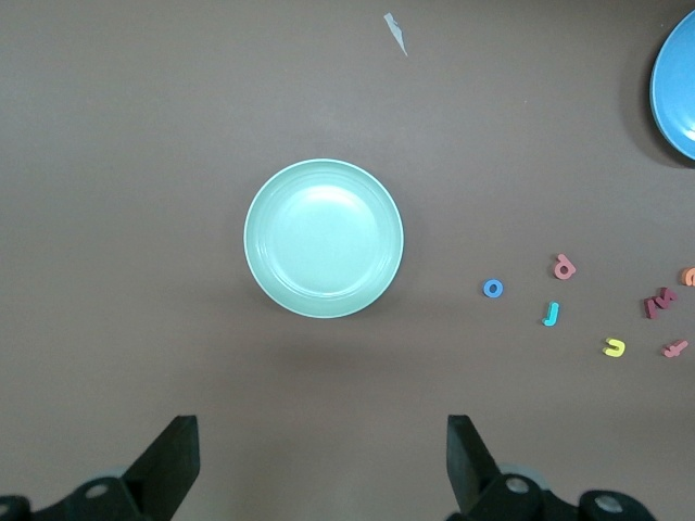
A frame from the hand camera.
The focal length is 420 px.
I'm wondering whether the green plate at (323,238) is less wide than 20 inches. yes
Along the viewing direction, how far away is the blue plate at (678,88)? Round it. 20 inches
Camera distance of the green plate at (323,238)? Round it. 21 inches
